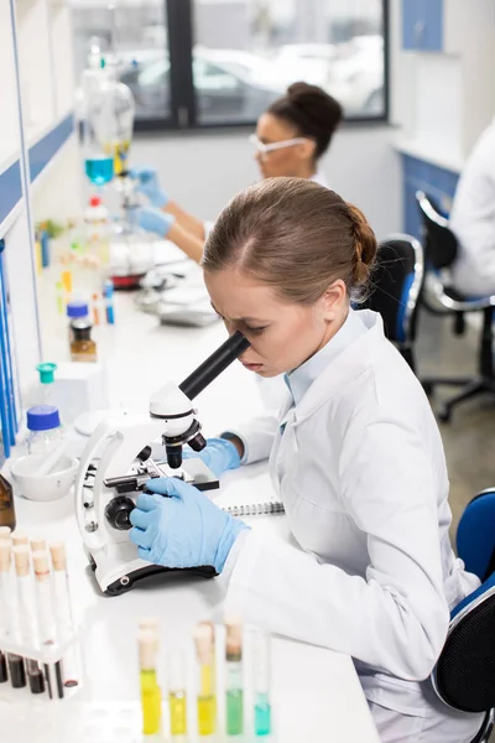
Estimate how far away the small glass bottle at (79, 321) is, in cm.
209.6
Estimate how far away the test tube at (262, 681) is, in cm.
92.9
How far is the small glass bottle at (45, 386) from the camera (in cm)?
166.2
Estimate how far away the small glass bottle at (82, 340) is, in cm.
208.0
